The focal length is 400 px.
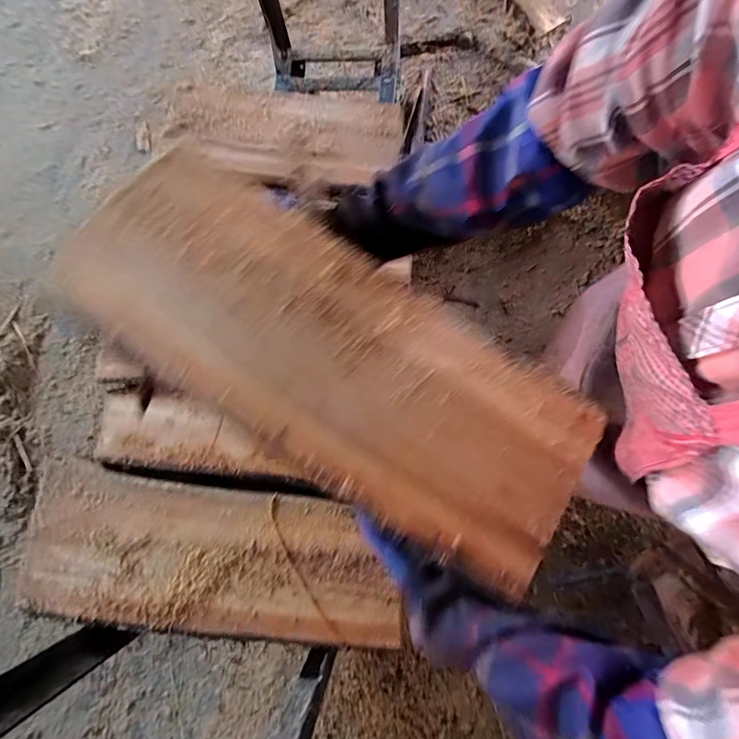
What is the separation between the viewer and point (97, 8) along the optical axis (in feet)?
6.404

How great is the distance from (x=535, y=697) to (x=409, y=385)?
0.250m

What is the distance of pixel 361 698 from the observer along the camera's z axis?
1.192 metres

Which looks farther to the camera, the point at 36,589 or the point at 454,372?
the point at 36,589

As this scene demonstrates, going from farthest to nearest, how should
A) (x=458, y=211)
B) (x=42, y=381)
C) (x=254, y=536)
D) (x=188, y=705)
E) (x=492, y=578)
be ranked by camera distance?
(x=42, y=381), (x=188, y=705), (x=254, y=536), (x=458, y=211), (x=492, y=578)

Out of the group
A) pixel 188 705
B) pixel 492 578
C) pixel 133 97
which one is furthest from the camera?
pixel 133 97

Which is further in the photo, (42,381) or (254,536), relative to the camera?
(42,381)

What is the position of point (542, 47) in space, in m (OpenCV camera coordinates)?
(0.684, -1.275, 1.575)

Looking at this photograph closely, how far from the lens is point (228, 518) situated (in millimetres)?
686

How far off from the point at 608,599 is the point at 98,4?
10.948 feet

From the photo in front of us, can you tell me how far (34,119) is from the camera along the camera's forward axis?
5.861 feet

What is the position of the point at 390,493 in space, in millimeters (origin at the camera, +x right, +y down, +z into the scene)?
(18, 109, 348)

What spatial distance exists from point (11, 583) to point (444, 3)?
2.794 m

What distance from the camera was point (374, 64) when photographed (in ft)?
4.567

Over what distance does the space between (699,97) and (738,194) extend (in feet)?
0.262

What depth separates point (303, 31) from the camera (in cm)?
164.7

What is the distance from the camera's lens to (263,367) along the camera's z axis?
371 mm

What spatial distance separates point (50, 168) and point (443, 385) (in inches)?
86.13

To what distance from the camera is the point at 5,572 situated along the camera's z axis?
55.77 inches

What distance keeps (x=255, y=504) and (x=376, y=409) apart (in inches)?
16.85

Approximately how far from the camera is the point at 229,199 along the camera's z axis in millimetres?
416

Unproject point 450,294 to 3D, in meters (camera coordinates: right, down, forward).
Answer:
(0.282, -0.263, 1.386)

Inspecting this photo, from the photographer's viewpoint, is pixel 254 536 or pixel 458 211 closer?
pixel 458 211
